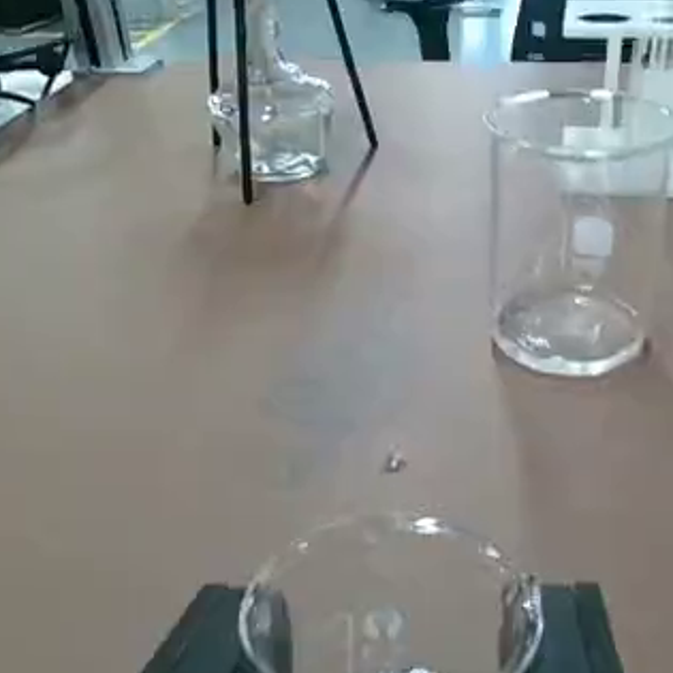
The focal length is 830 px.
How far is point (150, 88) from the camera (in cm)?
70.8
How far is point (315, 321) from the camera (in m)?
0.385
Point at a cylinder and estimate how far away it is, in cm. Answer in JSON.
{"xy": [580, 157], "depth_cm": 28.3}
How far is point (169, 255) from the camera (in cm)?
44.3
